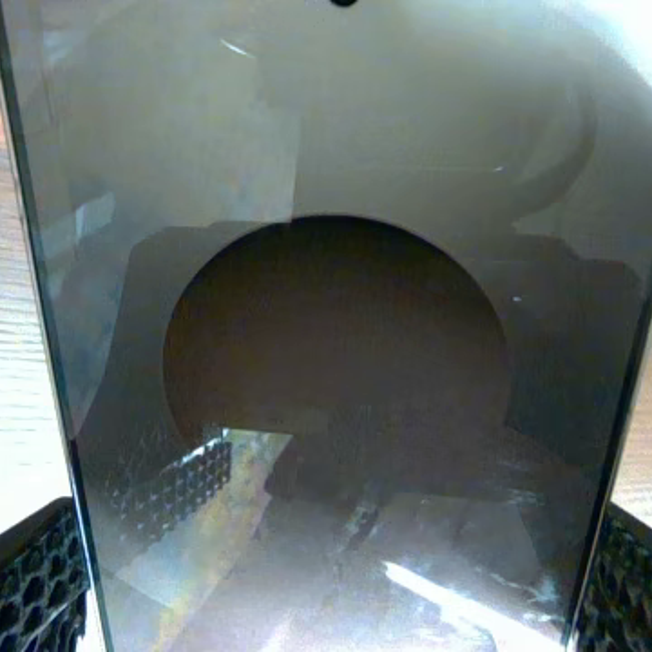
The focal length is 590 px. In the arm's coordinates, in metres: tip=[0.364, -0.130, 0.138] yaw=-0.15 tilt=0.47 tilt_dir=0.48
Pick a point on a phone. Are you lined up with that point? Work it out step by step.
Phone: at (352, 189)
Spot straight below the gripper: (331, 534)
Offset right in the image ≈ -0.001 m
Offset up in the image ≈ 0.054 m
Image right, in the arm's axes = (cos(yaw), sin(yaw)) = (cos(-0.15), sin(-0.15)) = (0.989, -0.149)
Image up, in the arm's axes = (-sin(yaw), cos(yaw)) = (0.149, 0.989)
Move = offset right × image right + offset up × image up = -0.001 × (0.989, -0.149) + 0.054 × (0.149, 0.989) = (0.007, 0.054) m
Goal = tip + move = (0.364, -0.130) + (0.007, 0.054) = (0.371, -0.076) m
Length of the move = √(0.007² + 0.054²) = 0.054 m
Lined up (within 0.02 m)? 0.054 ≥ 0.02, so no
